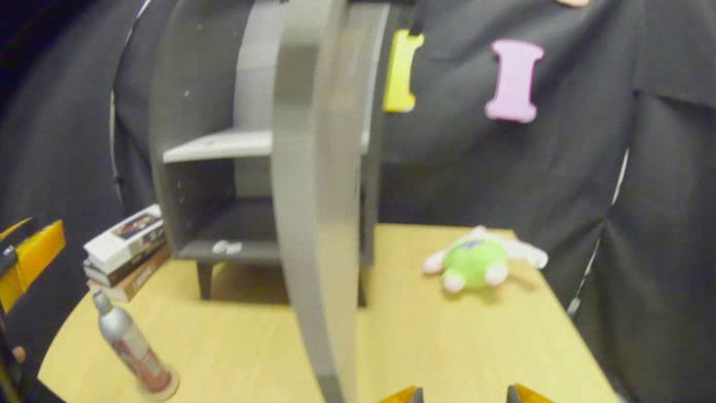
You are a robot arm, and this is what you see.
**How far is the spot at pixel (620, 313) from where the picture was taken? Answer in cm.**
About 79.7 cm from the camera.

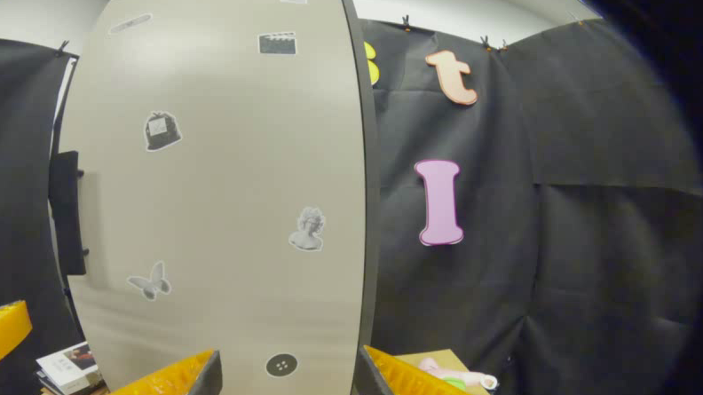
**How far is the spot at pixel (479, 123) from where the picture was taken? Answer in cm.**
About 91.1 cm from the camera.

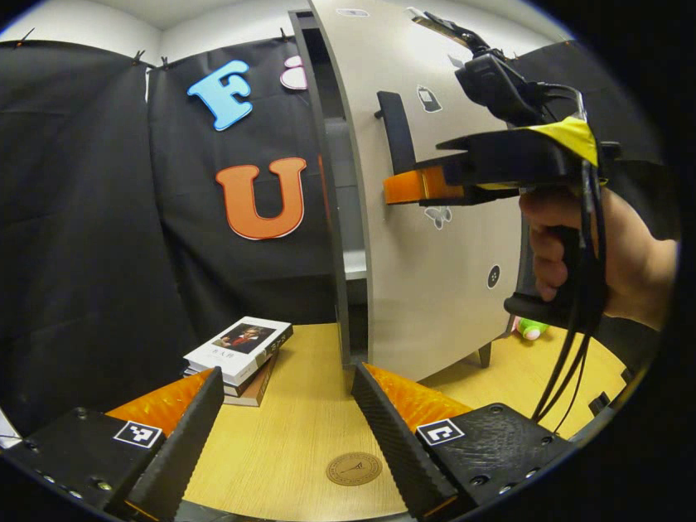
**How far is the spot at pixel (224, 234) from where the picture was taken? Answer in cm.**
About 82.2 cm from the camera.

